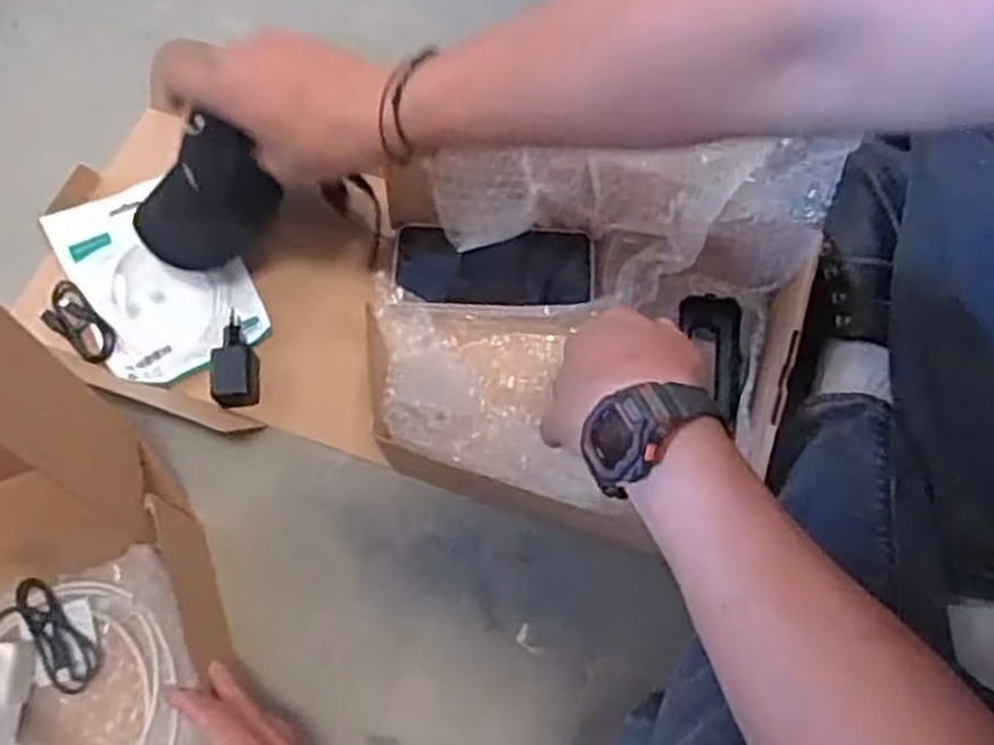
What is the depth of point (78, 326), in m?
0.677
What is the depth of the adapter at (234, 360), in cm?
66.2
